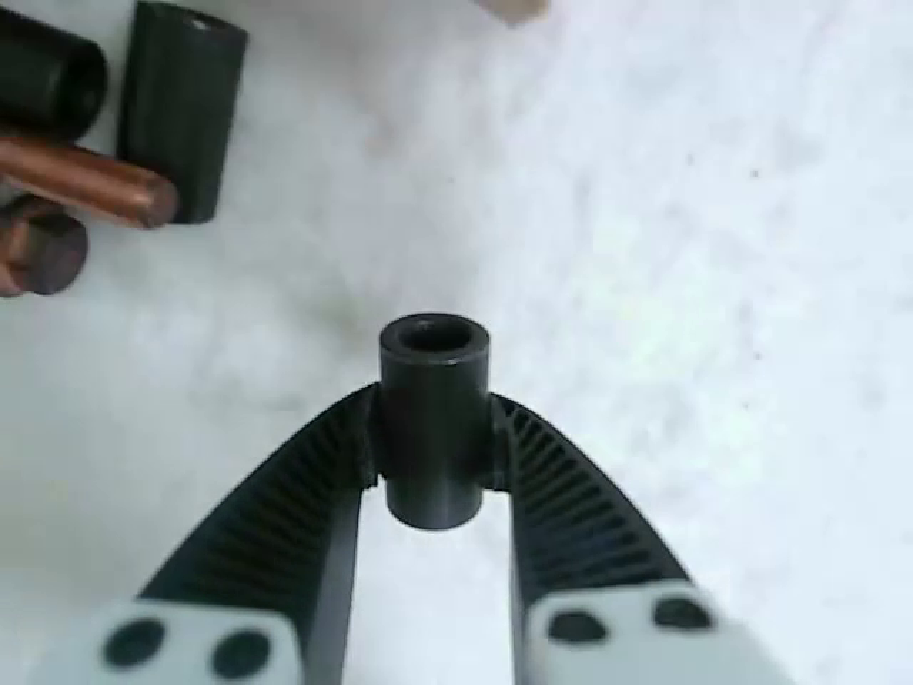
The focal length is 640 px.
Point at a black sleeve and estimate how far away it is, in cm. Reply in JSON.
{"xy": [435, 430], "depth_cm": 11.3}
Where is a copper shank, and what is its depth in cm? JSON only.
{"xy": [79, 171], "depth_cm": 10.8}
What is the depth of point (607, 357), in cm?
13.8
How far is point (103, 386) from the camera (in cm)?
14.2
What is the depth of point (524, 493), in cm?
10.2
